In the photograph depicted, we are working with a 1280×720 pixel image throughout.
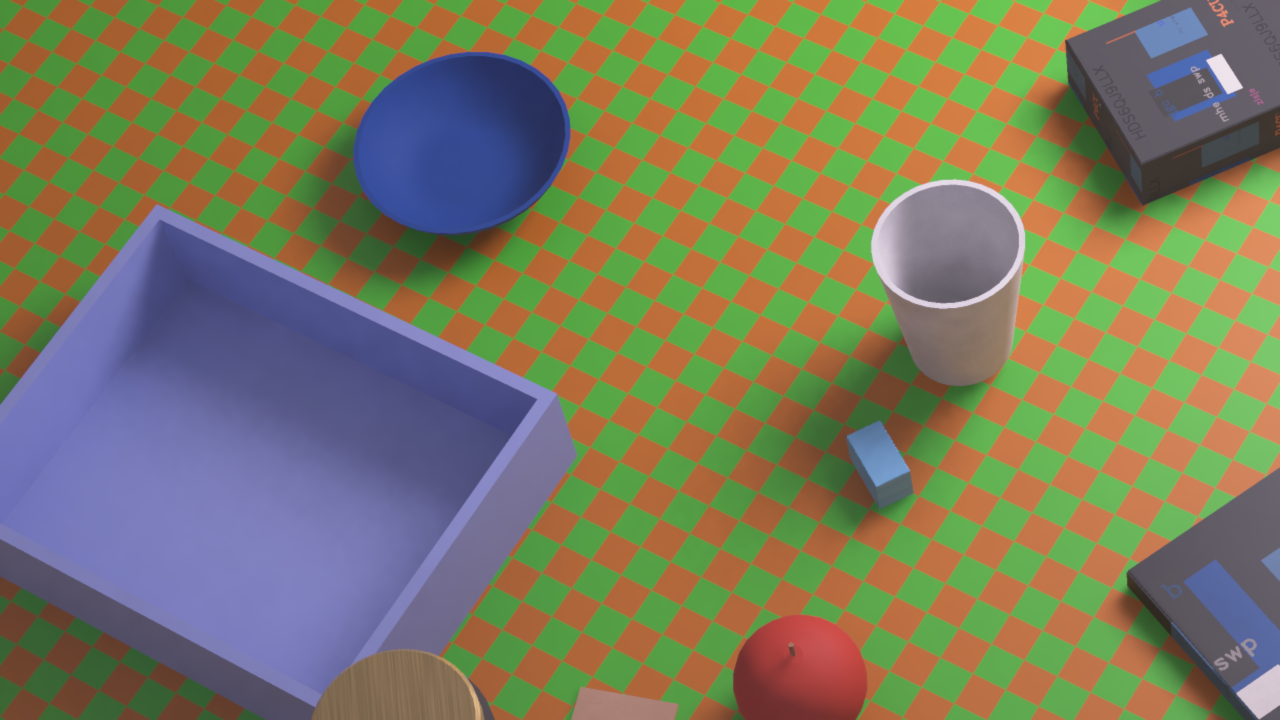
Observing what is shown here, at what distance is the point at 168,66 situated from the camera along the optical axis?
1.981 meters

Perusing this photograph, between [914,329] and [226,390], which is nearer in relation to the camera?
[914,329]

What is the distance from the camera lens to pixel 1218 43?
182.9 cm

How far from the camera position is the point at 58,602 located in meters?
1.791

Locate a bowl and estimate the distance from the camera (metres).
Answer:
(462,143), 1.915 metres

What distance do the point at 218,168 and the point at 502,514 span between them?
31.6 centimetres

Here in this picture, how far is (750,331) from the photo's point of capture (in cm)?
182.6

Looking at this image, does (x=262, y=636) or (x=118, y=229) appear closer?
(x=262, y=636)

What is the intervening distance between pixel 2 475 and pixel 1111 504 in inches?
23.08

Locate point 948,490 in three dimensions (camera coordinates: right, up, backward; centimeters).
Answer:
(16.0, -6.8, -175.7)

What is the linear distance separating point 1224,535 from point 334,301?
0.480m

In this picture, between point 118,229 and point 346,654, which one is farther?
point 118,229

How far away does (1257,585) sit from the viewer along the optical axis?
1.685 m

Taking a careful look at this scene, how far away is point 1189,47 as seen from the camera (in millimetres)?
1831

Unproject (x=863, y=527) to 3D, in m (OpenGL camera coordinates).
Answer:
(0.115, -0.087, -1.753)

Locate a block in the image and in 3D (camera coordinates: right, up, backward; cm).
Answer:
(880, 464), at (12.4, -5.4, -174.4)

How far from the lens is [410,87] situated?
191.6 cm

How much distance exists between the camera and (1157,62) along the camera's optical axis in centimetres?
182.9

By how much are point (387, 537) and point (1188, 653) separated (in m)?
0.422
